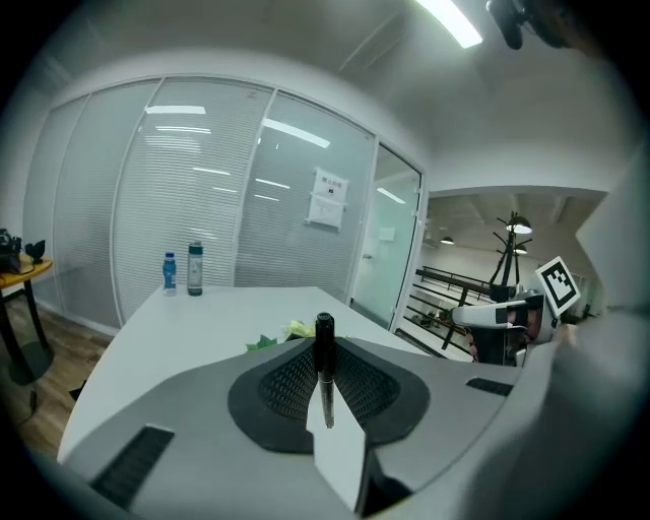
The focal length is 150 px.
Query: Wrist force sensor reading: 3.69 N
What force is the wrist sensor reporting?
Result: The wrist sensor is reporting 3.69 N.
Query: How far into the scene is the surface at (207, 200), counting from the camera?
Result: Approximately 0.90 meters
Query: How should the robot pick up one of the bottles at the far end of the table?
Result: Grip it gently around the middle and keep it upright
Query: how far away is the black marker at pixel (325, 351) from the camera in this shot
Result: Approximately 0.10 meters
Query: State how much farther from the camera the surface at (375, 222) is than the surface at (191, 188).
Result: Approximately 1.60 meters
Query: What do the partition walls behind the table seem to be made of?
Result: Glass panels with pale frames
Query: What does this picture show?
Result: A fisheye view from a gripper shows a white table with two bottles on it, in a room with glass partition walls and an open area beyond.
